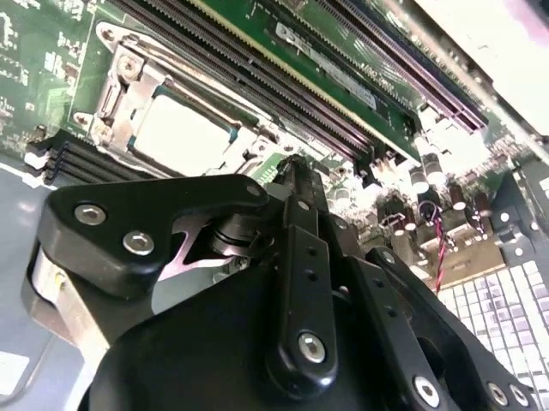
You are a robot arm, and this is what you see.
- Not the pixel distance, the real one: how far is the spot at pixel (x=433, y=45) from the spot at pixel (x=259, y=317) (centimetres)?
- 6.5 centimetres
- Checking: how far is the spot at pixel (x=531, y=82) from my camera right now (centimetres)?
- 6.6 centimetres
- Report the depth difference of the spot at pixel (x=302, y=123) with respect to the spot at pixel (x=508, y=32). Report lengths in centimetres.
- 10.1 centimetres
- Along the viewing direction, how far away is the spot at pixel (x=139, y=201) (centimetres)?
- 8.6 centimetres
